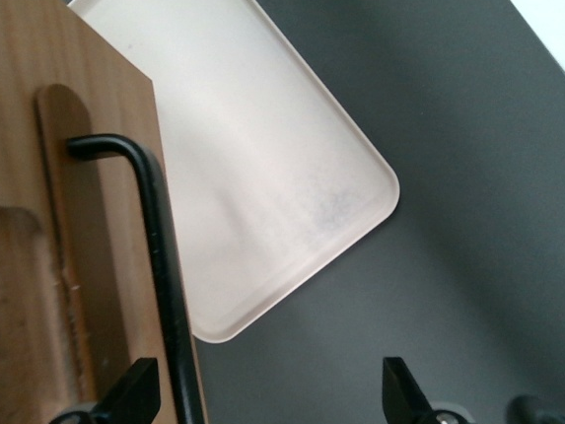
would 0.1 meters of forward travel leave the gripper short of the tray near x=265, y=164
Yep
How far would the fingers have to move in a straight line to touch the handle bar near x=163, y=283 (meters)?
0.053
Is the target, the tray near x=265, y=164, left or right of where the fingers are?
left
